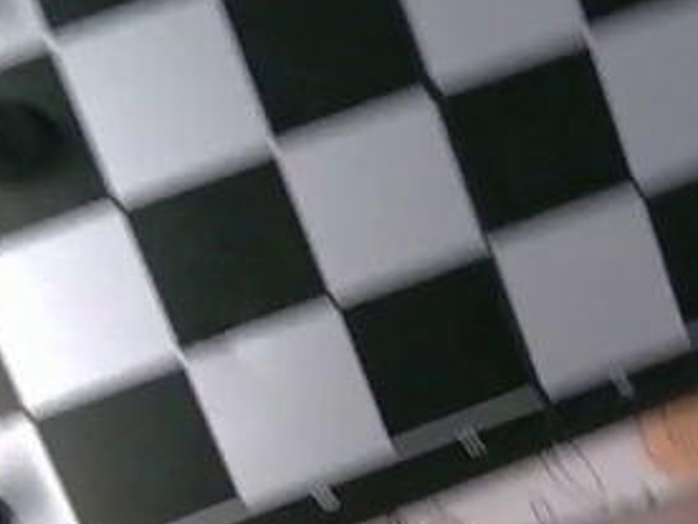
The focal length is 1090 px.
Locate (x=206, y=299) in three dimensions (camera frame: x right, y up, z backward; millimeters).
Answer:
(-27, -8, -218)

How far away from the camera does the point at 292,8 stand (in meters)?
0.216

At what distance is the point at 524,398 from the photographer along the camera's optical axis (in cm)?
21.8

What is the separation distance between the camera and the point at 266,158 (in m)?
0.217

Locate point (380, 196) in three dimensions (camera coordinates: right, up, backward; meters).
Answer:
(0.007, 0.012, -0.217)

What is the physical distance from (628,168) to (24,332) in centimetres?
12.2

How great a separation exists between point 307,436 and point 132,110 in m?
0.070

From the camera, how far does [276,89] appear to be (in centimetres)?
21.6

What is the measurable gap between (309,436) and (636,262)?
0.245ft

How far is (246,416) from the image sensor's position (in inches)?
8.63

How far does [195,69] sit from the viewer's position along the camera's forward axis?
0.711 feet

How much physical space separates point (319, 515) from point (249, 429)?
2.3 cm

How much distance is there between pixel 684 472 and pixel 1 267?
0.486 ft

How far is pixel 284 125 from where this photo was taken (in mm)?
217

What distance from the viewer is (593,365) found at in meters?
0.217

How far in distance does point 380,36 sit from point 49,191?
0.069m

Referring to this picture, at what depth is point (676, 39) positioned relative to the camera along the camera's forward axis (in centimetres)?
21.4

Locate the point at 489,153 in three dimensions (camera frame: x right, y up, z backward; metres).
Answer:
(0.028, 0.021, -0.216)
